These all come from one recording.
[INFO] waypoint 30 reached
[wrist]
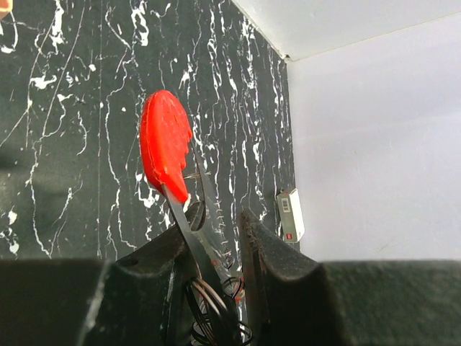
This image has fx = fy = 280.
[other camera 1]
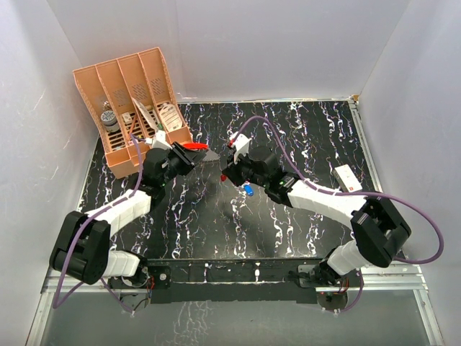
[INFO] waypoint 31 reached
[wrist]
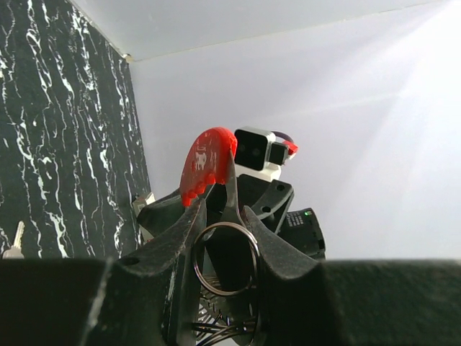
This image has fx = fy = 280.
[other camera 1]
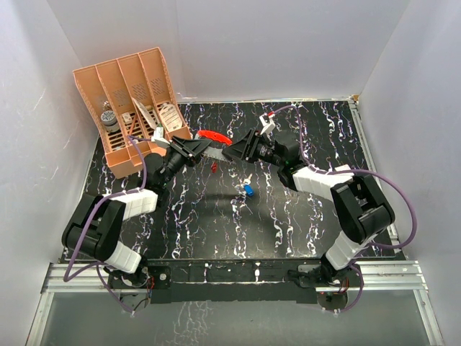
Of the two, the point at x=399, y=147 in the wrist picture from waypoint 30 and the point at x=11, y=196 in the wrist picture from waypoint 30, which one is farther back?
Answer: the point at x=399, y=147 in the wrist picture from waypoint 30
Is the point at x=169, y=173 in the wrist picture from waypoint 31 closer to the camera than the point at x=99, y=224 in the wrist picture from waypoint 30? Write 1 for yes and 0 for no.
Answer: 0
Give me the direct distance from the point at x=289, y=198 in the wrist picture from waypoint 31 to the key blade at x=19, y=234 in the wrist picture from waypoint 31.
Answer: 28.2 centimeters
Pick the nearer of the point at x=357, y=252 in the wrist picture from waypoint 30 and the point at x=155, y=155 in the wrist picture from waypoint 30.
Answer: the point at x=155, y=155 in the wrist picture from waypoint 30
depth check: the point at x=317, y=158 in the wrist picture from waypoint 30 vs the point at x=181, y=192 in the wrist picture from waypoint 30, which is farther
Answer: the point at x=317, y=158 in the wrist picture from waypoint 30
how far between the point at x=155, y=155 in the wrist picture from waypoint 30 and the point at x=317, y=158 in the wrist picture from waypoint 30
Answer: 74.0 centimeters
